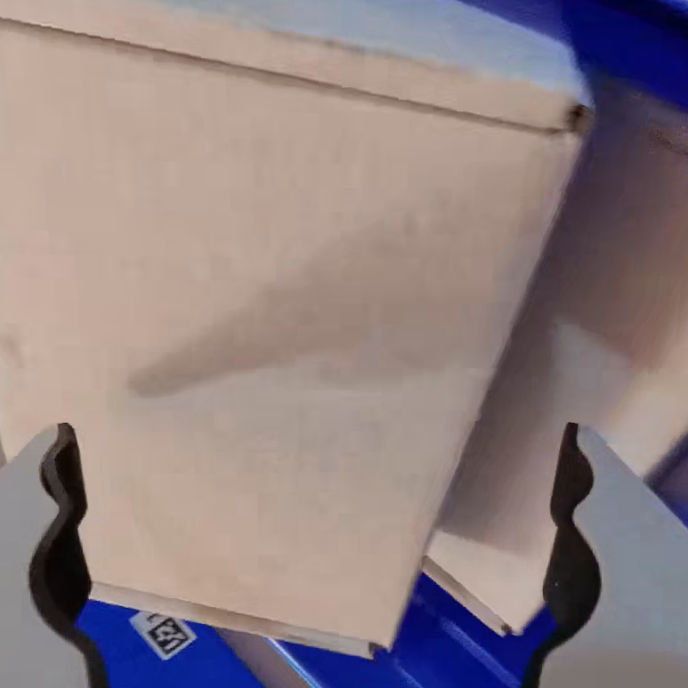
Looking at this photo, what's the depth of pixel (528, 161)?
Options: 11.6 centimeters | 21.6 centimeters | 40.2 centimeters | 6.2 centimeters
11.6 centimeters

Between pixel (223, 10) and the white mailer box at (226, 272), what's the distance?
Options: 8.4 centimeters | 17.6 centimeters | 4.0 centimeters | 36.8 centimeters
4.0 centimeters

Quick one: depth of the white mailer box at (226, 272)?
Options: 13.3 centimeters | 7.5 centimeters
13.3 centimeters

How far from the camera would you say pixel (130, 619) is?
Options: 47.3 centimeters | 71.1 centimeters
47.3 centimeters

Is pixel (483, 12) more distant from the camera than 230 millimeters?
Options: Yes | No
No

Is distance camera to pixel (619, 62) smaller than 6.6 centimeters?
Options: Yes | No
No

